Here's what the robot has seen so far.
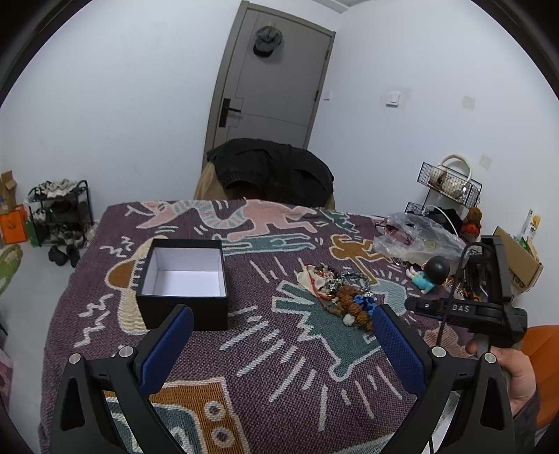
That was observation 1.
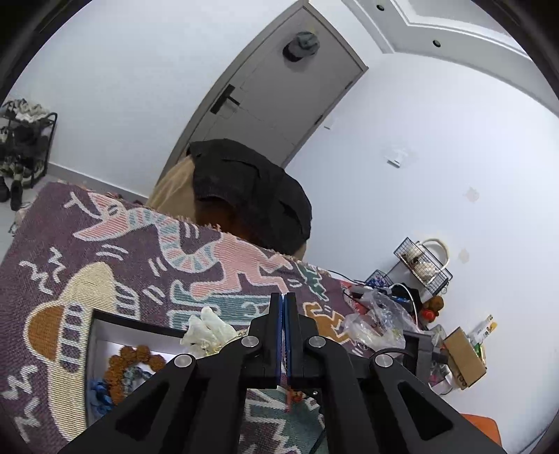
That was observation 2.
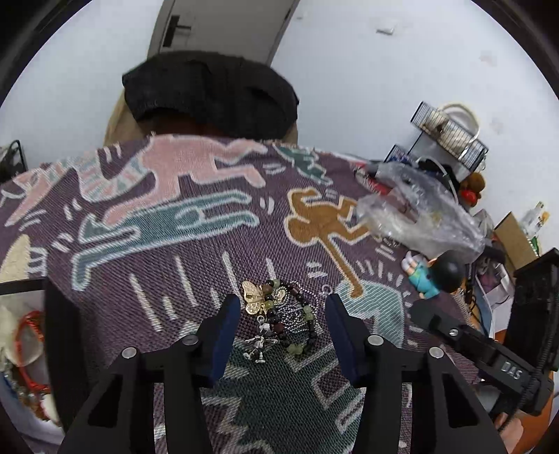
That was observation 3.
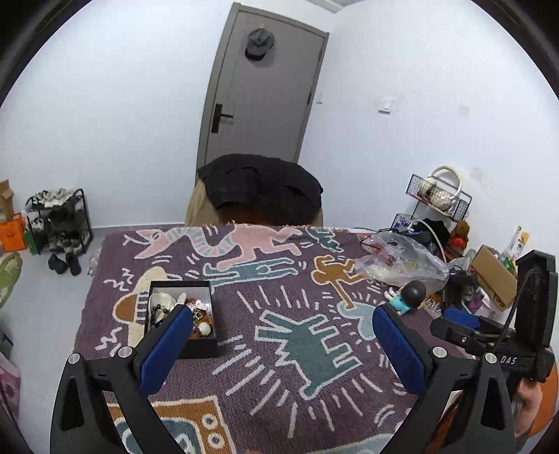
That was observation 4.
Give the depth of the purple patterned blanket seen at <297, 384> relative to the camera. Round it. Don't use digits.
eleven inches
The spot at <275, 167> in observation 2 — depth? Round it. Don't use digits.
twenty-seven inches
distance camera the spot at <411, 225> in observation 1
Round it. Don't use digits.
twenty-two inches
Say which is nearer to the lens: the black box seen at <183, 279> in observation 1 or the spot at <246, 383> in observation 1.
the spot at <246, 383> in observation 1
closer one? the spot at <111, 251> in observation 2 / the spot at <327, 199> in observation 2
the spot at <111, 251> in observation 2
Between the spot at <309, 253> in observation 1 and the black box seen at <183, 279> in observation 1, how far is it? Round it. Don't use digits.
ten inches
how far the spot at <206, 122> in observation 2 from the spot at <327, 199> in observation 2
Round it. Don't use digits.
thirty-nine inches
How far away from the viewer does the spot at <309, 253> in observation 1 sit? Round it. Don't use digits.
seventeen inches
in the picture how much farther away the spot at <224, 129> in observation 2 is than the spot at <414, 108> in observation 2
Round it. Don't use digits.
fourteen inches
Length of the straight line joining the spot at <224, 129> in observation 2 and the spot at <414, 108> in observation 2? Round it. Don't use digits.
fifty-two inches
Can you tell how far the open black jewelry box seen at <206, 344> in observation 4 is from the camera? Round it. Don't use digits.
ten inches
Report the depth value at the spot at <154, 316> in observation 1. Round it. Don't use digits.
eight inches
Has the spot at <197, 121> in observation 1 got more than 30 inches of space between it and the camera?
yes
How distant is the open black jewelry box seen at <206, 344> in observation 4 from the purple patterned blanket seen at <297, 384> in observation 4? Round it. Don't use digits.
six inches
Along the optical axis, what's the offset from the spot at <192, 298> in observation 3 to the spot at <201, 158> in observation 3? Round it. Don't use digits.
five inches
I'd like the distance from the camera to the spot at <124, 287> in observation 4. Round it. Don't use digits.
thirteen inches
